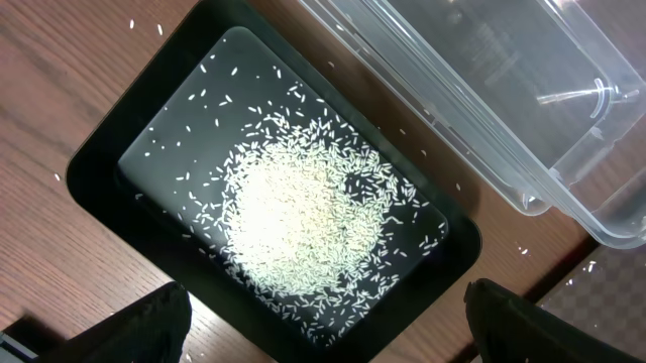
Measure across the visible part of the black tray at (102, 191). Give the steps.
Real size ≈ 27.9 cm
Edge pixels: (137, 79), (400, 331)
Size in the image = √((400 - 137)² + (331 - 79)²) = 364 px
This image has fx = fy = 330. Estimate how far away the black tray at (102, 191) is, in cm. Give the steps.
Distance = focal length × real size / size in the image = 330 × 27.9 / 364 = 25.3 cm
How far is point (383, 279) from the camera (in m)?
0.29
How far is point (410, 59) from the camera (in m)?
0.26
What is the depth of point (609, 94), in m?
0.26
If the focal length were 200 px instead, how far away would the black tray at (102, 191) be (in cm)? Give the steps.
Distance = focal length × real size / size in the image = 200 × 27.9 / 364 = 15.3 cm
